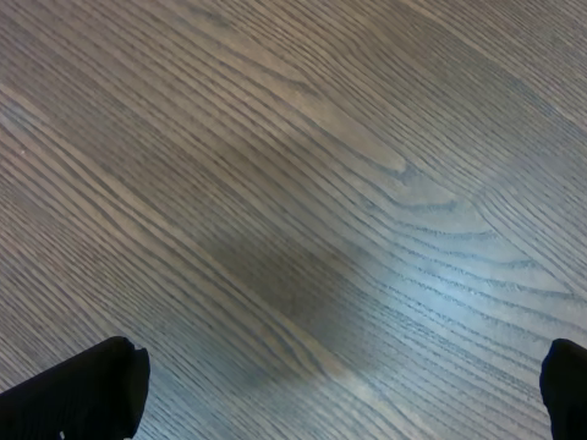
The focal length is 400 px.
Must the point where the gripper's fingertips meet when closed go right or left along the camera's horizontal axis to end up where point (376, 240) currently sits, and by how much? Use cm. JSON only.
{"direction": "right", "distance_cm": 4.4}

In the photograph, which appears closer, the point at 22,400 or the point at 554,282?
the point at 22,400

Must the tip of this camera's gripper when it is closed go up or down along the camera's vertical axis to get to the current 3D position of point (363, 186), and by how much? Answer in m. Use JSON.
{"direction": "up", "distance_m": 0.055}

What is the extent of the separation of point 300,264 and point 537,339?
155 mm

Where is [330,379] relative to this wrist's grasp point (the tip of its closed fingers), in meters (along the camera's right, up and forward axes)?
(0.015, -0.063, 0.145)

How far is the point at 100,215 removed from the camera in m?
0.258

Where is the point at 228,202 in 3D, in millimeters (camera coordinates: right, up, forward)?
(-40, 11, 253)

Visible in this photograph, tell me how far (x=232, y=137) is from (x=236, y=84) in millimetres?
35

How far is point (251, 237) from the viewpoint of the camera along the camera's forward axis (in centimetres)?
25.0

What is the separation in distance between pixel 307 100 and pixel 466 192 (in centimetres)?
11.7

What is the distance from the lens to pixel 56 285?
10.07 inches

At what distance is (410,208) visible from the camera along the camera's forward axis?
0.245 meters

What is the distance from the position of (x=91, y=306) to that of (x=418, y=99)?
0.243m

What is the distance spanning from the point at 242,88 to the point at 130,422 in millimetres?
208

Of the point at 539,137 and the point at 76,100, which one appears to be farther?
the point at 76,100

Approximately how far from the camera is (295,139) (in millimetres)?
254

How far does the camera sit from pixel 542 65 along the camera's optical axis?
0.247m

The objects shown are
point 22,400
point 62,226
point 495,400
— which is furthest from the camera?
point 62,226

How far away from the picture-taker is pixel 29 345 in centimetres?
25.4

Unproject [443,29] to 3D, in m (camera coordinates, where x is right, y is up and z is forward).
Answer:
(0.099, 0.126, 0.254)

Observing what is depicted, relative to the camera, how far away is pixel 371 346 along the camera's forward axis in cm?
24.0

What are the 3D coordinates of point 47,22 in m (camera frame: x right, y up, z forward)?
(-0.159, 0.128, 0.271)

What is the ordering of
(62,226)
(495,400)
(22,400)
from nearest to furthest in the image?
(22,400) < (495,400) < (62,226)

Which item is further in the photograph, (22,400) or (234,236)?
(234,236)

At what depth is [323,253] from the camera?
247 millimetres

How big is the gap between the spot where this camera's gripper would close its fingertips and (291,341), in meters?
0.154

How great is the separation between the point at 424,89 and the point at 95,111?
211 mm
